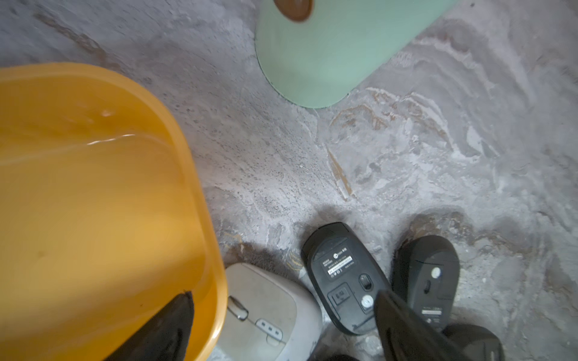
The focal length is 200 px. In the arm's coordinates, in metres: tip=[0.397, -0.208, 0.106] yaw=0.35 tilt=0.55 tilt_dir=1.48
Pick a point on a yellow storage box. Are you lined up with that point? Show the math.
Yellow storage box: at (109, 245)
Where the gripper would land: (259, 247)
Offset right in the image ≈ -0.111 m
Offset up in the image ≈ 0.010 m
Image right, in the arm's axes = (cos(yaw), sin(yaw)) = (cos(0.35), sin(0.35)) = (0.939, 0.343)
Image up, in the arm's axes = (-sin(yaw), cos(yaw)) = (-0.343, 0.939)
Move = offset right × image right + offset up × image up = -0.111 × (0.939, 0.343) + 0.010 × (-0.343, 0.939) = (-0.108, -0.029) m
Target = tip + move = (0.397, -0.208) + (-0.108, -0.029) = (0.289, -0.237) m
Length of the move = √((-0.108)² + (-0.029)²) = 0.112 m
Lined up (within 0.02 m)? 0.112 ≥ 0.02, so no
